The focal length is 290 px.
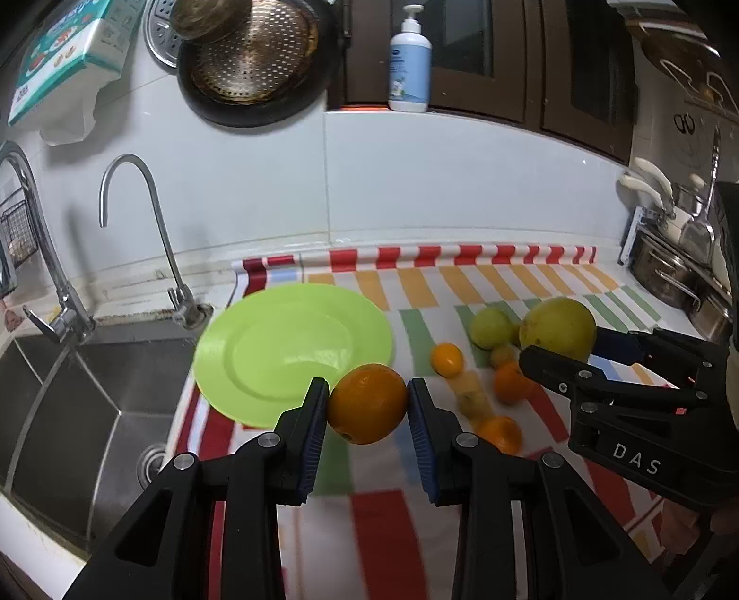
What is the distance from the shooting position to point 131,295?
16.16 inches

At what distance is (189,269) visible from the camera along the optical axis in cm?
41.8

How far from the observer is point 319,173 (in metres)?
0.39

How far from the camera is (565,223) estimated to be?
0.49 m

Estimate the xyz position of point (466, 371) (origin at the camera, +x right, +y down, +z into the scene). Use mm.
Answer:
(104, 75, 291)

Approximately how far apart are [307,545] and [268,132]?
1.521 feet

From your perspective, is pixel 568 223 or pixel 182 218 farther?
pixel 568 223

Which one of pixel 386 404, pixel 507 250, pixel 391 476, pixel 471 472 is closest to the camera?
pixel 471 472

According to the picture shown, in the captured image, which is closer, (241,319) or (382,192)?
(241,319)

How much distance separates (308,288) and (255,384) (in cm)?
16.1

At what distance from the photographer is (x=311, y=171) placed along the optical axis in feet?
1.27

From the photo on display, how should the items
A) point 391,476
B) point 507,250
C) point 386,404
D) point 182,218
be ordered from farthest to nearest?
point 507,250
point 182,218
point 391,476
point 386,404

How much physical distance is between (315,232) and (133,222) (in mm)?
330

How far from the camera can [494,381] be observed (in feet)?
0.85

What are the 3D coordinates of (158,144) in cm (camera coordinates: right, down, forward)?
(-31.6, -24.0, 30.4)

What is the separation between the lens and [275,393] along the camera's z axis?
260mm

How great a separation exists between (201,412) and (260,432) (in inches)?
2.77

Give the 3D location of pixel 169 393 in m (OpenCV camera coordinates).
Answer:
(-0.238, 0.109, 0.273)

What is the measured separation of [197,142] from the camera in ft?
1.06

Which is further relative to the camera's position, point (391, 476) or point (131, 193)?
point (131, 193)

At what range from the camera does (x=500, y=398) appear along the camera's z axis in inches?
9.87

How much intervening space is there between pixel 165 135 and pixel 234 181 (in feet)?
0.47

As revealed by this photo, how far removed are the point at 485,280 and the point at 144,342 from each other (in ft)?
1.81
